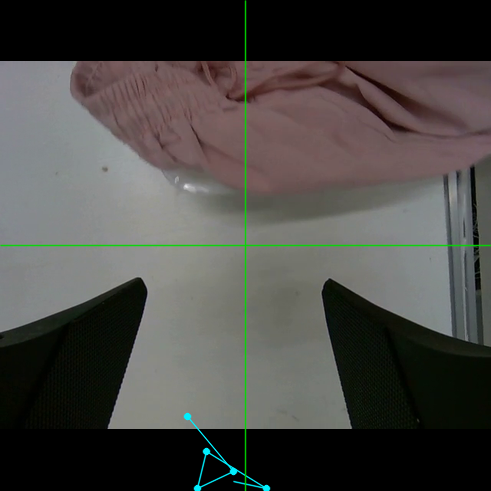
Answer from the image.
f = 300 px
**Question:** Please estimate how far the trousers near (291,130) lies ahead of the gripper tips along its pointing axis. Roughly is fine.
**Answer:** 14 cm.

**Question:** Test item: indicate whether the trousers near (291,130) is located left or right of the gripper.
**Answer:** Right.

